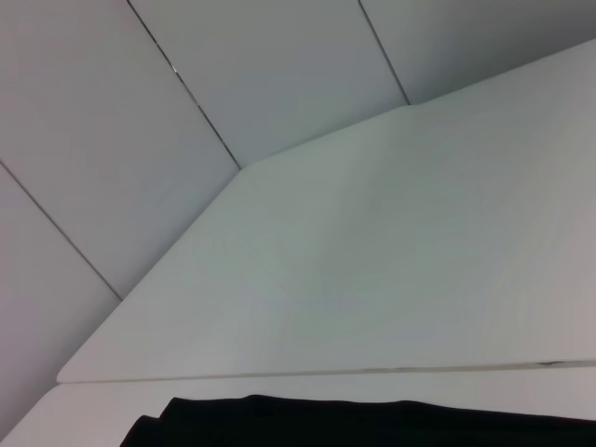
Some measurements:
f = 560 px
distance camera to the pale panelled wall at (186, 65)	109.7 cm
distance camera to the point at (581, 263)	44.5 cm
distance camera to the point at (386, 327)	50.8 cm
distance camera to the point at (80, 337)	92.4 cm
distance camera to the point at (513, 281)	46.8 cm
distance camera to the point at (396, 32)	91.5 cm
